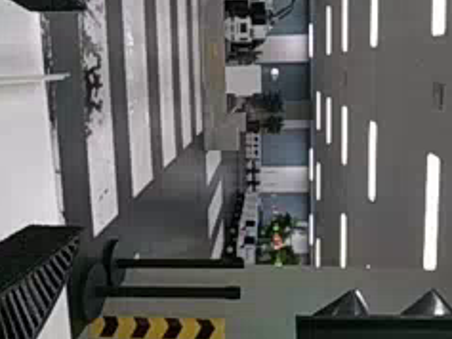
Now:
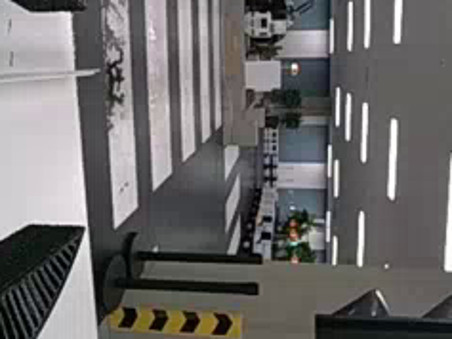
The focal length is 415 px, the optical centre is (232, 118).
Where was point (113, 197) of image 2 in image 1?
[92, 204]
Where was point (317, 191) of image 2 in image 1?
[300, 194]
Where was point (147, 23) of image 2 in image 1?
[125, 29]
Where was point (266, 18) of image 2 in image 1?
[245, 23]
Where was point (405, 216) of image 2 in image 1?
[385, 216]
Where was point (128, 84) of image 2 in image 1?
[106, 90]
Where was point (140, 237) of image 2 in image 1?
[120, 244]
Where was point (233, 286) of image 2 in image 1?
[216, 291]
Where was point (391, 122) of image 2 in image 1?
[370, 125]
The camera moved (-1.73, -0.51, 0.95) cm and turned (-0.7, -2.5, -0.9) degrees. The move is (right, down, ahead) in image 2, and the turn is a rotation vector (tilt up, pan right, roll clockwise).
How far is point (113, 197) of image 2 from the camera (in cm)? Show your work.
In image 1: (92, 204)
Lens distortion: small
Corrected for the turn = (92, 204) rotated by (0.7, 2.5, 0.9) degrees = (111, 196)
Disparity in x = 111 - 113 = -2 px, too small to triangulate
Depth ≈ 250.8 cm
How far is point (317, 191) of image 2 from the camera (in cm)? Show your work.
In image 1: (300, 194)
Lens distortion: small
Corrected for the turn = (300, 194) rotated by (0.7, 2.5, 0.9) degrees = (317, 191)
Disparity in x = 317 - 317 = 0 px, too small to triangulate
Depth ≈ 1317.3 cm
